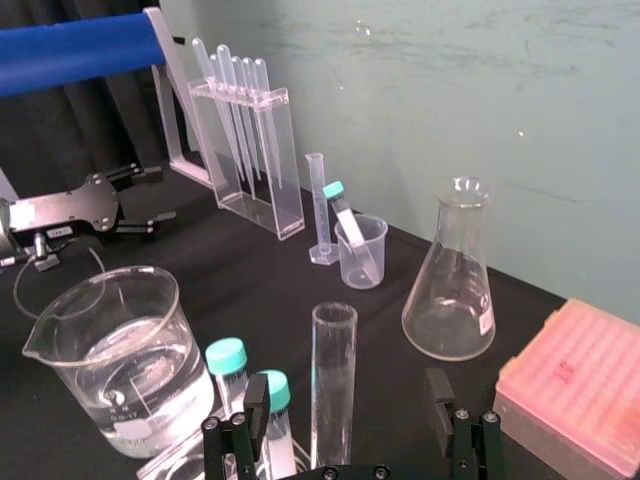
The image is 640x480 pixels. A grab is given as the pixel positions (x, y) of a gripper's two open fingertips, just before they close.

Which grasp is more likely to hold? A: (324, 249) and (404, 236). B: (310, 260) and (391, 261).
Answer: A

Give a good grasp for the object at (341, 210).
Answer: [[316, 213], [395, 210]]

